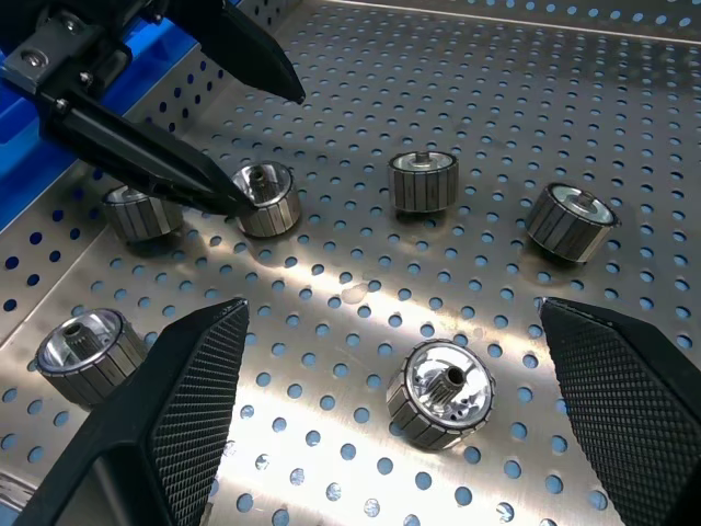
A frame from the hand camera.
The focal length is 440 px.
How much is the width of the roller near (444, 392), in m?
Maybe 0.035 meters.

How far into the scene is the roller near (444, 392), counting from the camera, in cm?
Approximately 16.3 centimeters.

